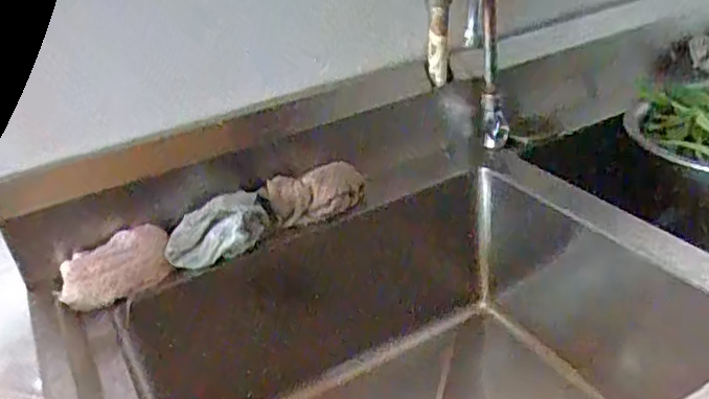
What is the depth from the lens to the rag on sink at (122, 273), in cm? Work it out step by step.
Edges: (57, 294), (166, 246)
Real size across the line of sight ~ 13.0 cm
Size in the image = sqrt((166 - 57)**2 + (294 - 246)**2) = 119 px
Focal length ~ 630 px
Depth = focal length * real size / size in the image = 630 * 13.0 / 119 = 68.8 cm
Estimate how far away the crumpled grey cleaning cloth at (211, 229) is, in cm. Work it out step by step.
Edges: (165, 257), (264, 208)
Real size across the line of sight ~ 12.8 cm
Size in the image = sqrt((264 - 165)**2 + (257 - 208)**2) = 110 px
Depth = focal length * real size / size in the image = 630 * 12.8 / 110 = 73.3 cm
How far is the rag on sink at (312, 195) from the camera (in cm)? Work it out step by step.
Edges: (268, 206), (366, 182)
Real size across the line of sight ~ 12.4 cm
Size in the image = sqrt((366 - 268)**2 + (206 - 182)**2) = 101 px
Depth = focal length * real size / size in the image = 630 * 12.4 / 101 = 77.3 cm
